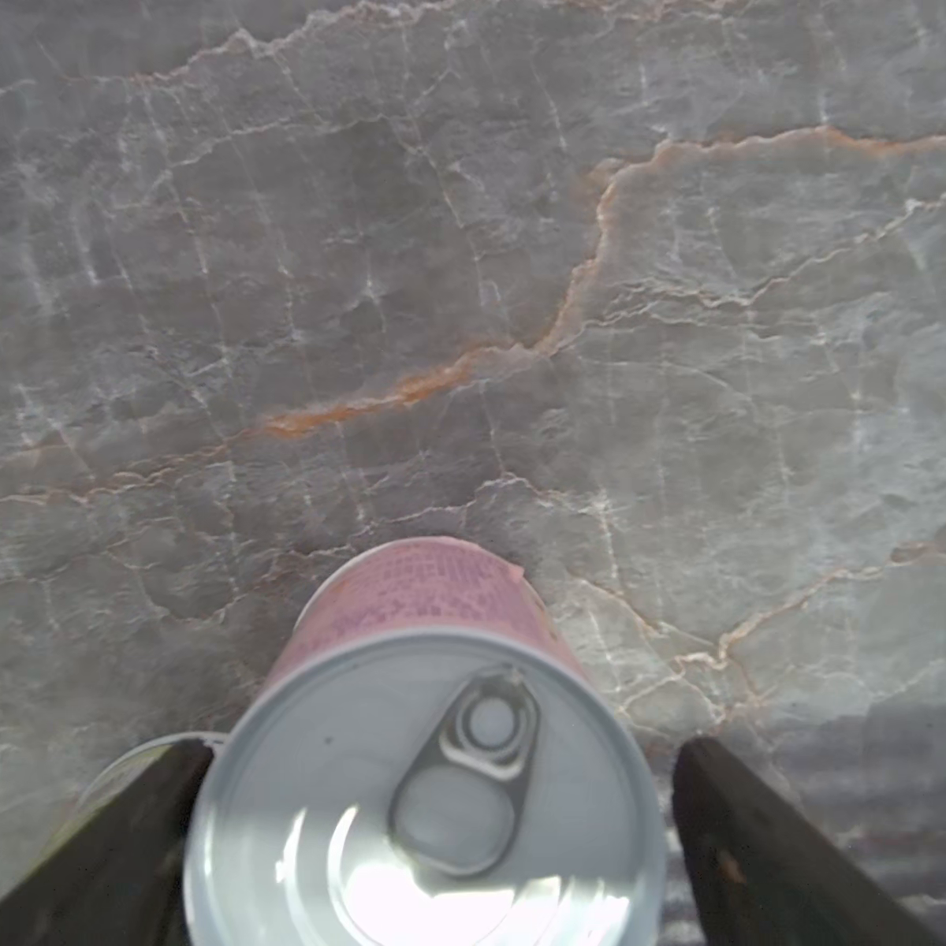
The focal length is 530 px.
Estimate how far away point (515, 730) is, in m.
0.08
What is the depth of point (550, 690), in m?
0.08
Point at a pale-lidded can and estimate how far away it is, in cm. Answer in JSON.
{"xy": [428, 799], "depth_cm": 8.2}
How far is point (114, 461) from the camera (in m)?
0.13
